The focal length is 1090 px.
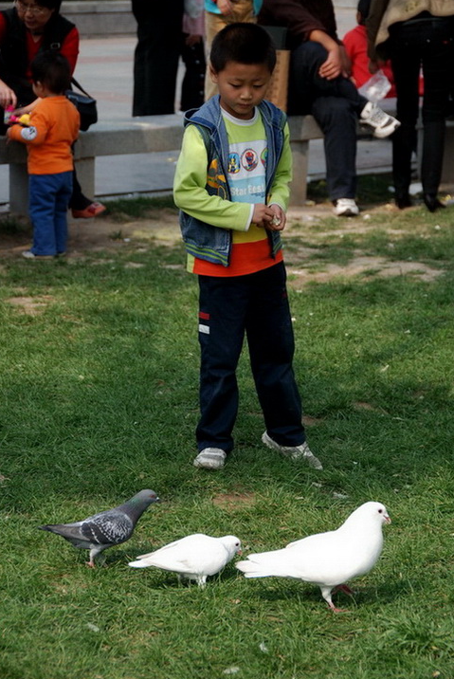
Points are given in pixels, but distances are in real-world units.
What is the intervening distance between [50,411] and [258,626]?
1.93 meters

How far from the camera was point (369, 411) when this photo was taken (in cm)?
498

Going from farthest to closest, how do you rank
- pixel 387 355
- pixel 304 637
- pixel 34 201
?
pixel 34 201
pixel 387 355
pixel 304 637

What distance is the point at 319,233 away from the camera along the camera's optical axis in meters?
8.34

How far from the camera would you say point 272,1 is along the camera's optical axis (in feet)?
28.9

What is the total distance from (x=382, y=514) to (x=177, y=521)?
0.85 m

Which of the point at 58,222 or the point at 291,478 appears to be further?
the point at 58,222

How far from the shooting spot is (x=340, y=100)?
29.3 ft

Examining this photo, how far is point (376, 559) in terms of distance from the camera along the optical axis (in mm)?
3271

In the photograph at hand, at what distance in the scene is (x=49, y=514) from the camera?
12.7ft

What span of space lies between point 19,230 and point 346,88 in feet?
9.76

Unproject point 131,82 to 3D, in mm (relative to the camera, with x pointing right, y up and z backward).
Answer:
(-1379, 3694, -15668)

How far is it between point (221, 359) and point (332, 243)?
13.0 feet

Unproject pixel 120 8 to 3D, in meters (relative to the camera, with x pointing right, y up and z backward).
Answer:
(-2.19, 6.83, -22.43)

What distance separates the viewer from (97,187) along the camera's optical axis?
9486mm

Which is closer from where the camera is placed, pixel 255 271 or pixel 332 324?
pixel 255 271

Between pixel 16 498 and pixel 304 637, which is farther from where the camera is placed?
pixel 16 498

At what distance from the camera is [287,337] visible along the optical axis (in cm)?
429

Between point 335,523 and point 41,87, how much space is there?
14.6 feet

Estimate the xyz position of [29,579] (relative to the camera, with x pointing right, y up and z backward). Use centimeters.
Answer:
(-62, -76, -342)

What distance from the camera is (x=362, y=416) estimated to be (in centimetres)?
490

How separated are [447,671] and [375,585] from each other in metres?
0.51

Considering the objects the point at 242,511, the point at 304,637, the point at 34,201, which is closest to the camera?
the point at 304,637
